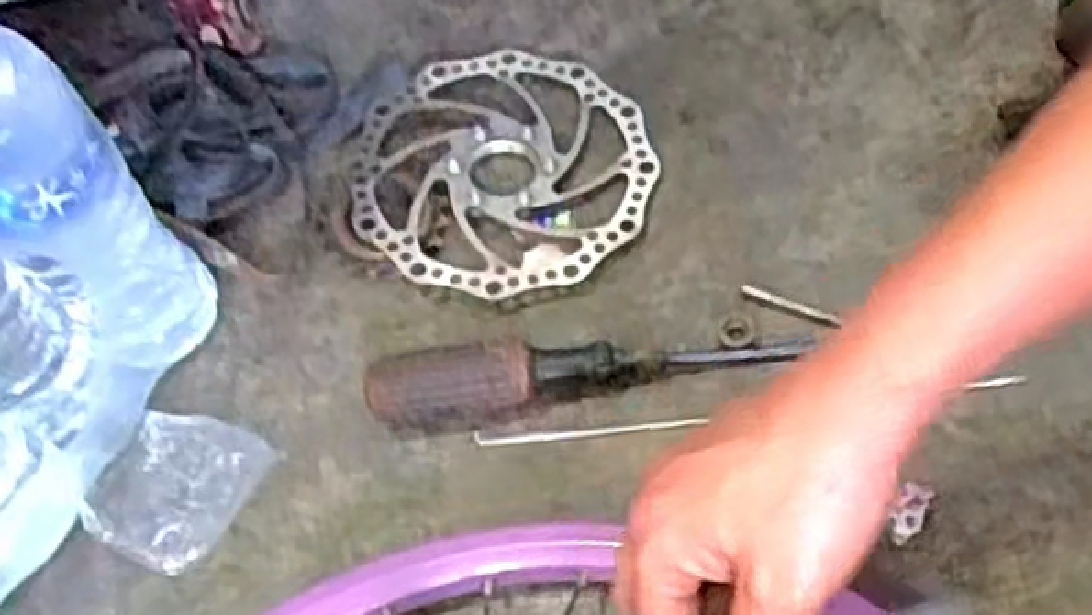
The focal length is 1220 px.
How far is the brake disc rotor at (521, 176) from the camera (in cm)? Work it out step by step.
Opposite edges: (343, 176), (661, 176)
Actual span ≈ 16.1 cm
Apparent span = 661 − 343 = 318 px
Distance = focal length × actual span / apparent span = 1220 × 16.1 / 318 = 61.8 cm
